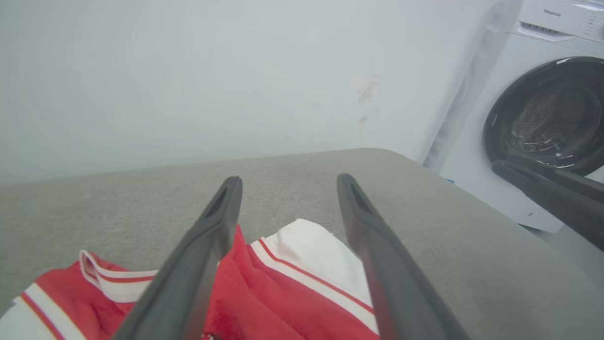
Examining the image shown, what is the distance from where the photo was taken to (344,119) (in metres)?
0.78

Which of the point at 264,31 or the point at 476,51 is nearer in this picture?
the point at 264,31

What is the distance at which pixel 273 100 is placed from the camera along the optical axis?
62.0 cm

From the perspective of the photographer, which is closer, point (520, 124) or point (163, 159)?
point (163, 159)

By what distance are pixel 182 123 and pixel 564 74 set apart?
1.40 m

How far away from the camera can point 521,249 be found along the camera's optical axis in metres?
0.37

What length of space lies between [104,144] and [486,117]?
1301 millimetres

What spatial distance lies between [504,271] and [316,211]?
0.893 feet

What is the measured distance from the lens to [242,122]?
0.61m

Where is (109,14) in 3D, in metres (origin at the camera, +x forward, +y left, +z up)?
(0.389, 0.331, 0.268)

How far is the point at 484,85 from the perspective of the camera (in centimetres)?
92.2

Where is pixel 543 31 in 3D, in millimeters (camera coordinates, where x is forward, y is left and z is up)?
(829, -904, 518)

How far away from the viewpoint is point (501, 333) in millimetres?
247

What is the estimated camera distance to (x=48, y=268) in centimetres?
20.6

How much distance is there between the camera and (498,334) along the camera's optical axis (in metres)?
0.24

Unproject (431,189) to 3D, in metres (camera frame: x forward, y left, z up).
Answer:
(0.483, -0.261, -0.039)

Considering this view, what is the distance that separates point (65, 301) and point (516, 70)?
4.438 ft

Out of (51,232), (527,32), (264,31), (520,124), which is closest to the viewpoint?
(51,232)

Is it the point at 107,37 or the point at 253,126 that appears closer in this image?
the point at 107,37

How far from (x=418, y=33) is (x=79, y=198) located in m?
0.93

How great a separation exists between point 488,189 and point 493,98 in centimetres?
47.2

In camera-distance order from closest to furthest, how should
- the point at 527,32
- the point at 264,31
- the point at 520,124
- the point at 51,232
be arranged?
the point at 51,232, the point at 264,31, the point at 527,32, the point at 520,124

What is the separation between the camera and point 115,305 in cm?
18.0
